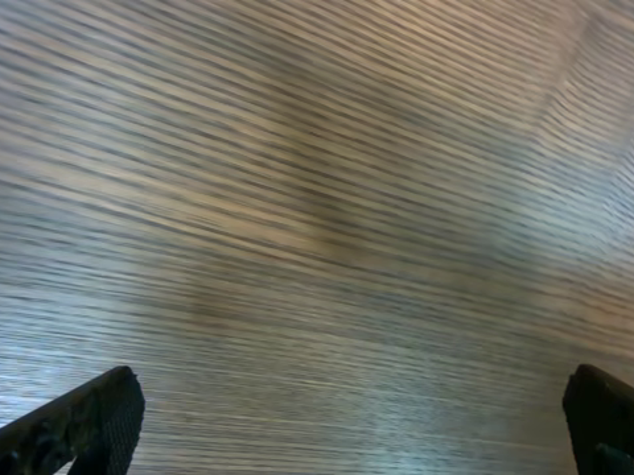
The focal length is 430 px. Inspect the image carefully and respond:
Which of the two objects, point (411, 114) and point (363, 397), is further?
point (363, 397)

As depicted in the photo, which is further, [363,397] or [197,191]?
[363,397]

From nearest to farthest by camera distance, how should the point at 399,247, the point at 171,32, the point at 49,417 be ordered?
1. the point at 49,417
2. the point at 171,32
3. the point at 399,247

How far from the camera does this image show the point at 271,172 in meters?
0.12

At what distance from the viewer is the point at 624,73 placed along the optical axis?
12.9 centimetres

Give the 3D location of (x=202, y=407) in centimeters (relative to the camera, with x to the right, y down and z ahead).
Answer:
(-3.4, 5.1, 13.2)

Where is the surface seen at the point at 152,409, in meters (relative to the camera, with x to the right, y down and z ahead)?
(-0.048, 0.051, 0.130)

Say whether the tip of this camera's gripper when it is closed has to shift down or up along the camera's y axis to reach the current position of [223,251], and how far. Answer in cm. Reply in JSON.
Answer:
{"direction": "up", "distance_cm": 3.0}

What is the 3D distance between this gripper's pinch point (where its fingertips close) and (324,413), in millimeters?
52

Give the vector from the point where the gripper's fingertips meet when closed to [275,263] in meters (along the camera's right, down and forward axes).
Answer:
(-0.020, -0.027, 0.030)

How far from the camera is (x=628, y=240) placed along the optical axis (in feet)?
0.48

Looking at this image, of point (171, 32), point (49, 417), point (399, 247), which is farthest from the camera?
point (399, 247)

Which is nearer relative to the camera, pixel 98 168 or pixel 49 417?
pixel 49 417

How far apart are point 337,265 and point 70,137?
76mm

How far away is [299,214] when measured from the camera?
122mm

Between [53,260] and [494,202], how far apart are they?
126mm

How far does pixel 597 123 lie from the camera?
13.2 cm

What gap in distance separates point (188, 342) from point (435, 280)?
0.253 ft

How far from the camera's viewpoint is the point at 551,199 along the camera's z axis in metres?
0.14

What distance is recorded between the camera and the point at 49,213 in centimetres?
11.2

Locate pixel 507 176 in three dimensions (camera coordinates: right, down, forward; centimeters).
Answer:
(6.1, -2.0, 13.1)

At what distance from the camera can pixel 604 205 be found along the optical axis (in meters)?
0.14

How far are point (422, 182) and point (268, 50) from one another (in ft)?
0.18

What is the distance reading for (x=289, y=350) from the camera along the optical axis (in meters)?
0.13

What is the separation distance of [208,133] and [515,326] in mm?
119

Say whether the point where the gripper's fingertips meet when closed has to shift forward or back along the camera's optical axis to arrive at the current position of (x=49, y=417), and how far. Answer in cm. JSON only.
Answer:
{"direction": "back", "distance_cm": 2.1}

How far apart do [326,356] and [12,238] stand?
0.294 feet
